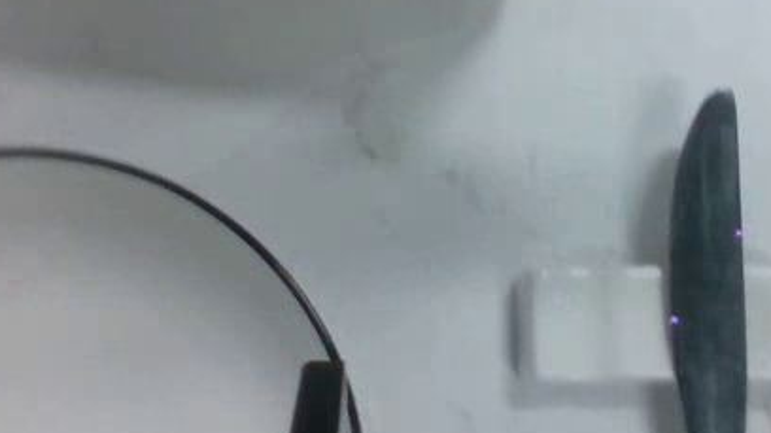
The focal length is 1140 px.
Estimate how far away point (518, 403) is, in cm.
29.8
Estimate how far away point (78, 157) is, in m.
0.299
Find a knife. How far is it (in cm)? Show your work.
Location: (705, 216)
Opposite edges: (671, 334), (745, 332)
Size in pixels = sqrt((745 - 671)**2 + (334 - 332)**2) = 74 px
Real size ~ 1.7 cm
Depth = focal length * real size / size in pixels = 1140 * 1.7 / 74 = 26.2 cm
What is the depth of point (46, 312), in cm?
30.0
